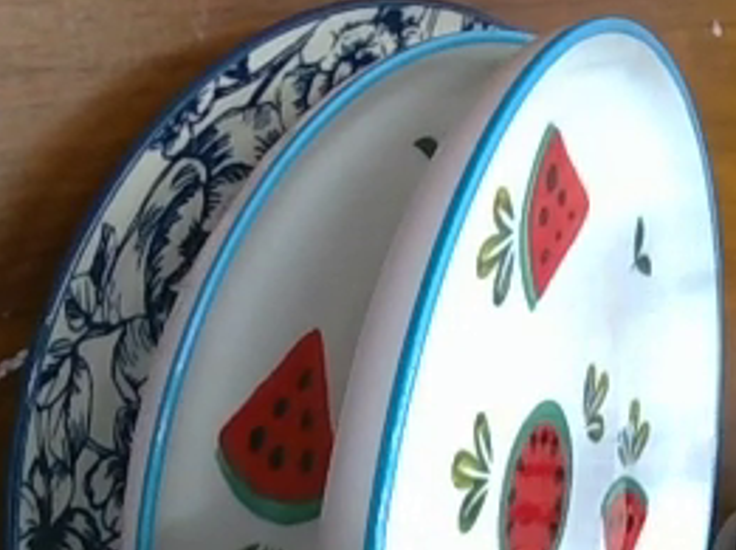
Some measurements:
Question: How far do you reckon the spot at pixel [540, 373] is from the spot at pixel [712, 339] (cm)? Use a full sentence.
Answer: Measured point to point, the spot at pixel [540, 373] and the spot at pixel [712, 339] are 9.4 cm apart.

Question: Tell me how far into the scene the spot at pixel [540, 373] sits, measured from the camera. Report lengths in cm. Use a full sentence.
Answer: The z-distance from the camera to the spot at pixel [540, 373] is 23.0 cm.

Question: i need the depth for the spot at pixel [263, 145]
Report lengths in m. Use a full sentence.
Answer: The camera sees the spot at pixel [263, 145] at a depth of 0.206 m.

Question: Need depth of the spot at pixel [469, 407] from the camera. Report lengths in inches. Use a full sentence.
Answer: The spot at pixel [469, 407] lies at roughly 7.9 in from the camera.

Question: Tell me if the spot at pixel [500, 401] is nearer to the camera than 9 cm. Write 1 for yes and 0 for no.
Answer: 0

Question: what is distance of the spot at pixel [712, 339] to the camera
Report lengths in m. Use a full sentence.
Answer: The camera sees the spot at pixel [712, 339] at a depth of 0.302 m.

